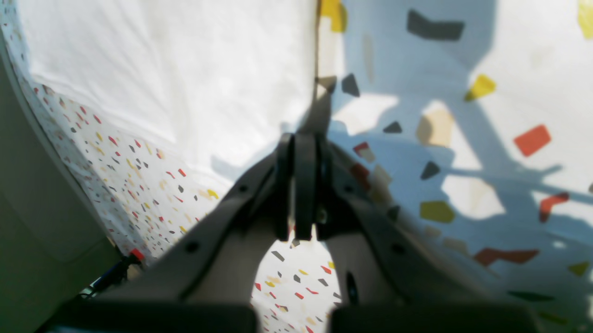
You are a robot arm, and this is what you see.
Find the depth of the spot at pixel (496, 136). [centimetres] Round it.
8 centimetres.
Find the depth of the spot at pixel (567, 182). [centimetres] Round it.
7 centimetres.
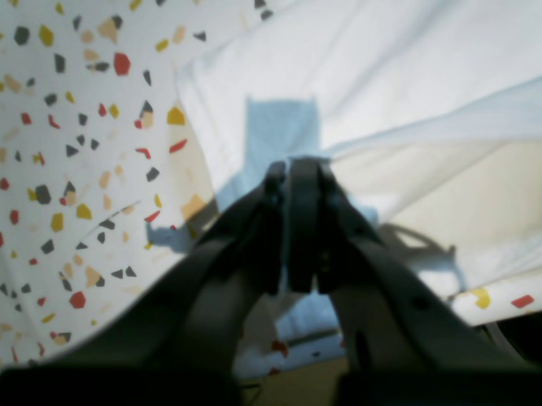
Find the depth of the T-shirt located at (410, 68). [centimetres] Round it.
16 centimetres.
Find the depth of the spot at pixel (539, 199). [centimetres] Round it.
14 centimetres.
